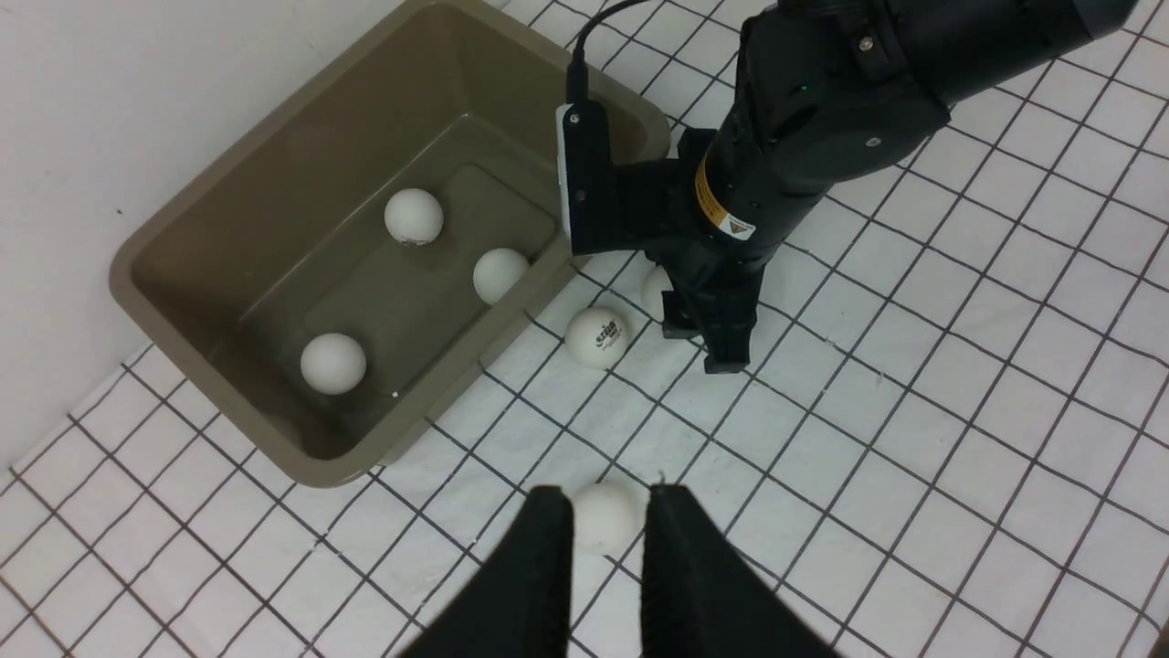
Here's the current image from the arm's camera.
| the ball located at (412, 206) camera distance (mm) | 560 |
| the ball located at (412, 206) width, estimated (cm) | 4 |
